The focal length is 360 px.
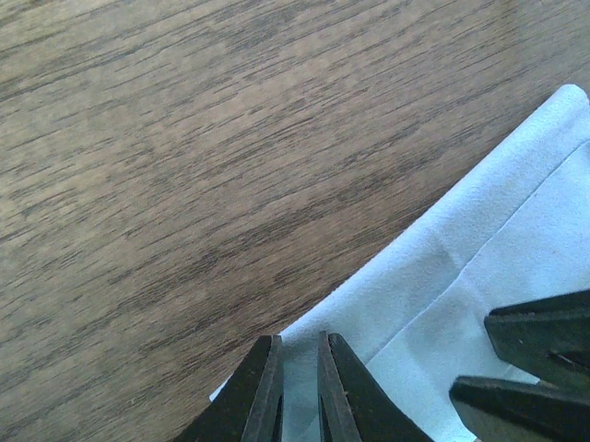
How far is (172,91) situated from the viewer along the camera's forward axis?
4.02 inches

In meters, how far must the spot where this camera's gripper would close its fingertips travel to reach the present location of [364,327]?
0.019

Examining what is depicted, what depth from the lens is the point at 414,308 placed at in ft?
0.328

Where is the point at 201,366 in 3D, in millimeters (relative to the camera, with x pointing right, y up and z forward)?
(-26, -38, 97)

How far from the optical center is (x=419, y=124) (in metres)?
0.106

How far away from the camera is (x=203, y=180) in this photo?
3.97 inches

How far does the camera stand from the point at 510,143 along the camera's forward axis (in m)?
0.104

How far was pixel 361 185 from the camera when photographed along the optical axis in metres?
0.104

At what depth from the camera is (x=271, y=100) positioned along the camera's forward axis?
0.104 m

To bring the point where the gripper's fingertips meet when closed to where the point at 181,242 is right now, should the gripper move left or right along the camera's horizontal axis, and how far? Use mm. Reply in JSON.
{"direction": "left", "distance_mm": 33}

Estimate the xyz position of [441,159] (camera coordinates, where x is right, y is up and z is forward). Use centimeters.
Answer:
(4.2, 1.9, 10.6)

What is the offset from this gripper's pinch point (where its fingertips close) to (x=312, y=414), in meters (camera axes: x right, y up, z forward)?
(0.003, -0.017, 0.002)

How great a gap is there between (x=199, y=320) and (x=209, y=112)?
5.8 centimetres

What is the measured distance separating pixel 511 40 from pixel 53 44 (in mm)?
135

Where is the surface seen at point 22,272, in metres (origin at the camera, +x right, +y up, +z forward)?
(-0.074, -0.013, 0.096)

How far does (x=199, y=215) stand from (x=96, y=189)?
0.029 m

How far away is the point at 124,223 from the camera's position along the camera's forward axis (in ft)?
0.323

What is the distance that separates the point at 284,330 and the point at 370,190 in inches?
1.82

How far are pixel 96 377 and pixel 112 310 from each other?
18 millimetres

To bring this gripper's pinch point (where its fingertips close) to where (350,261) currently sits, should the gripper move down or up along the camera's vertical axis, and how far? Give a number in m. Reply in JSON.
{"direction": "up", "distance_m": 0.024}

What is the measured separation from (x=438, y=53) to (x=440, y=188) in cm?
4.1

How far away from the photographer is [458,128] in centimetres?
10.7
